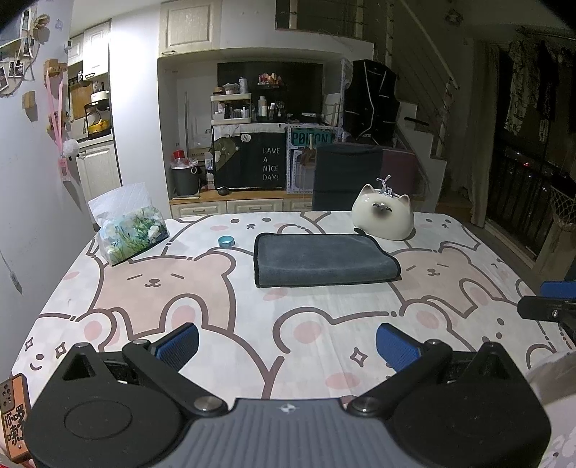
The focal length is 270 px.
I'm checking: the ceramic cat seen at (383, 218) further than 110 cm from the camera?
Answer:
no
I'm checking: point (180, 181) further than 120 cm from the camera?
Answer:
yes
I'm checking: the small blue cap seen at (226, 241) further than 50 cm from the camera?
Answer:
yes
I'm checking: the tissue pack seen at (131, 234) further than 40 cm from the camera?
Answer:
yes
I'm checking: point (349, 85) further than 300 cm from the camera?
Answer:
no
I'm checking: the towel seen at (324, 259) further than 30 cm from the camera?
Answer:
yes
